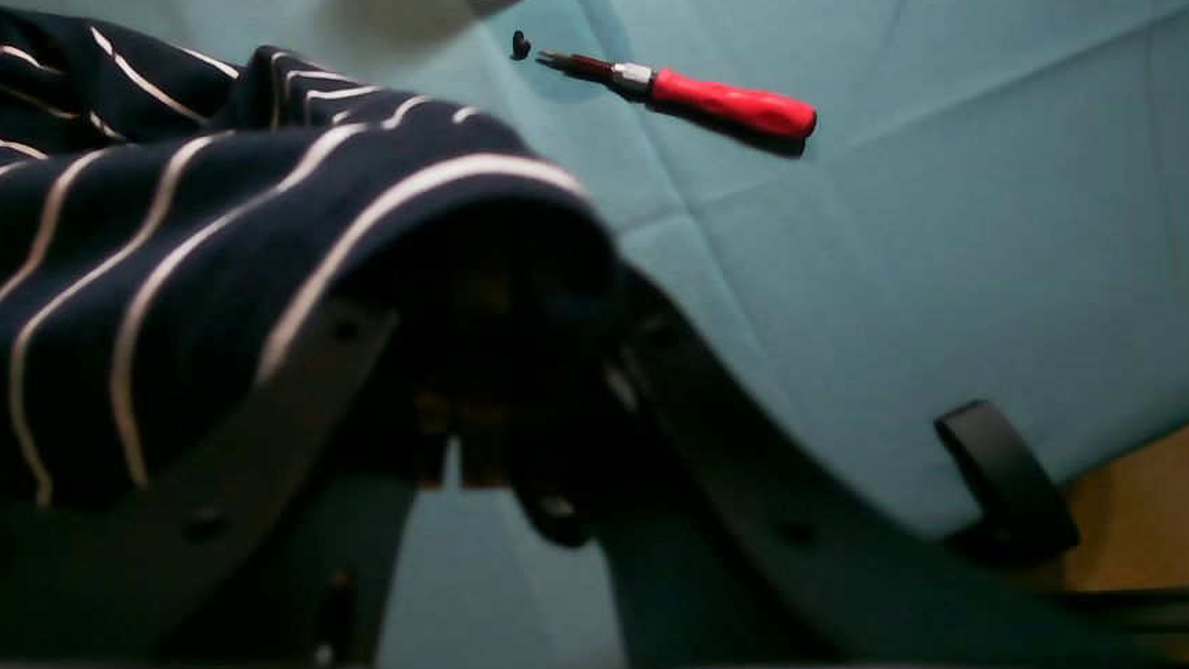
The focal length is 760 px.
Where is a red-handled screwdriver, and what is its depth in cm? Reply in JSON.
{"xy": [762, 111], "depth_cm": 37.7}
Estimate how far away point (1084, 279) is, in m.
0.362
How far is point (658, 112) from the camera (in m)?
0.391
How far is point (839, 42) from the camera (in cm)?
41.4
